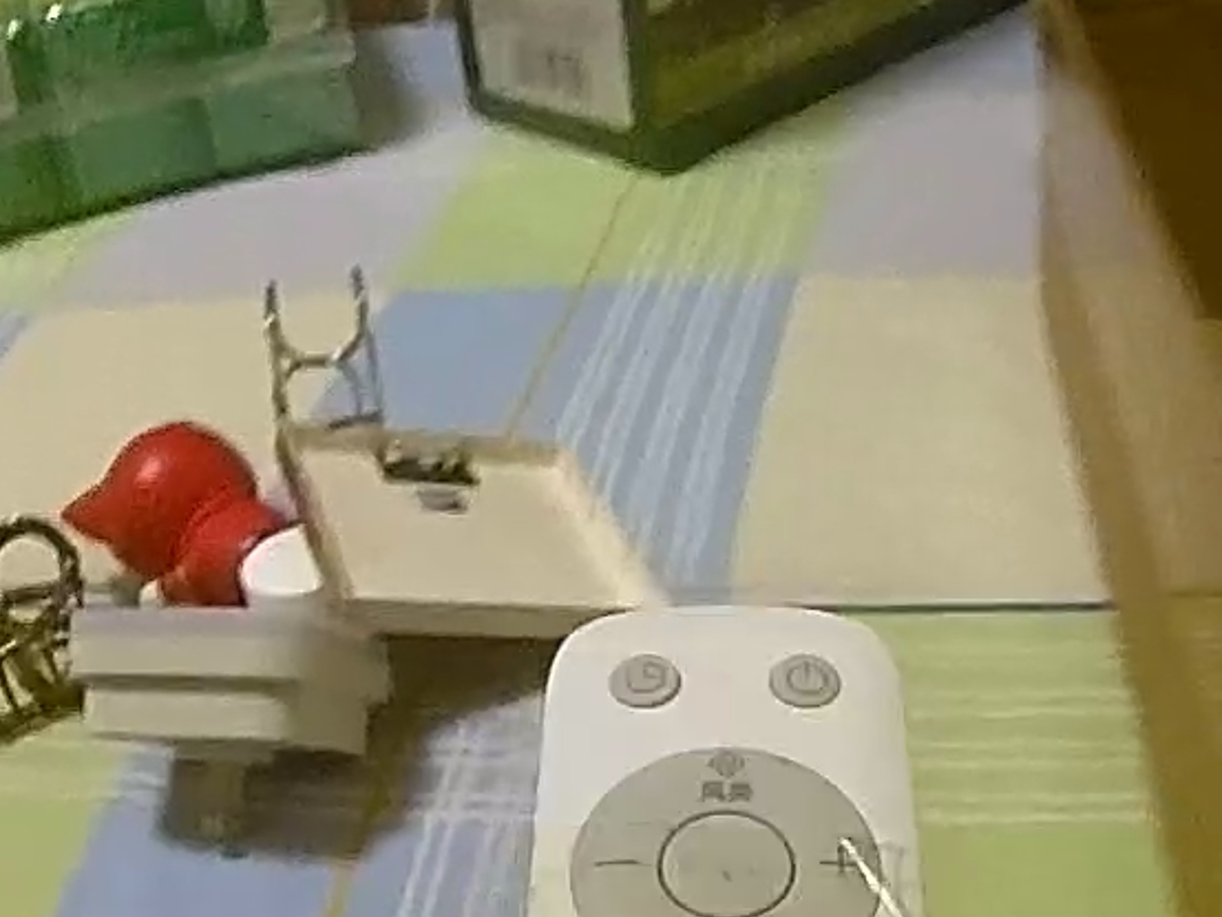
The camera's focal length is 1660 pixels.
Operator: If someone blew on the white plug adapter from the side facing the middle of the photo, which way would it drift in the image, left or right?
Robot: left
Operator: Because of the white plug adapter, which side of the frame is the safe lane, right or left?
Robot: right
